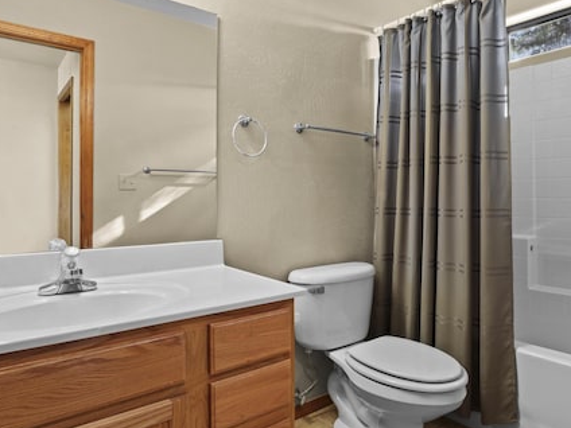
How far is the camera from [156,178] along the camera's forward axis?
62.5 inches

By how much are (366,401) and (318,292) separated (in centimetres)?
47

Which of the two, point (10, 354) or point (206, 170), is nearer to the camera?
point (10, 354)

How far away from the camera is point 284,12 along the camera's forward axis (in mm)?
1907

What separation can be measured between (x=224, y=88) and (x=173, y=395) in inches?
46.3

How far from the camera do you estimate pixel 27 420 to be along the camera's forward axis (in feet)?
2.84

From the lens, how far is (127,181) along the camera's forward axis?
5.01 feet

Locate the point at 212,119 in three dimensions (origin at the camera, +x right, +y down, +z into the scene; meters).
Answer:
(-0.29, -0.38, 1.69)

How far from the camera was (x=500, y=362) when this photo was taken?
5.66 feet

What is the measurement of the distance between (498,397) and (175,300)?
4.67ft

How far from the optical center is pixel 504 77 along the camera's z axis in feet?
5.65

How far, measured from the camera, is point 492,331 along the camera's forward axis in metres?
1.72

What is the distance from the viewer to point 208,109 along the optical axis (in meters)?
1.68

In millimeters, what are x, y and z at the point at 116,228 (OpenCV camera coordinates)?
(-579, 48, 1498)

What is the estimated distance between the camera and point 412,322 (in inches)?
79.5

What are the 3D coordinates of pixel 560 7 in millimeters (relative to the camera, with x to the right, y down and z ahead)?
(1584, -1189, 2290)

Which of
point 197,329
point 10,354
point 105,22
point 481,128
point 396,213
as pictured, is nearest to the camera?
point 10,354

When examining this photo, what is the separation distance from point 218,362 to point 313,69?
1450 millimetres

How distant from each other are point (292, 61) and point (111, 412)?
5.13 feet

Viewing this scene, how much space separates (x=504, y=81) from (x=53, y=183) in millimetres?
1768

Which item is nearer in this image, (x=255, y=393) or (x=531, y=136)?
(x=255, y=393)

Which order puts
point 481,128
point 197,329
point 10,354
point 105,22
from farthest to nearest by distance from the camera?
point 481,128
point 105,22
point 197,329
point 10,354

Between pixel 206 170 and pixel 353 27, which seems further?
pixel 353 27
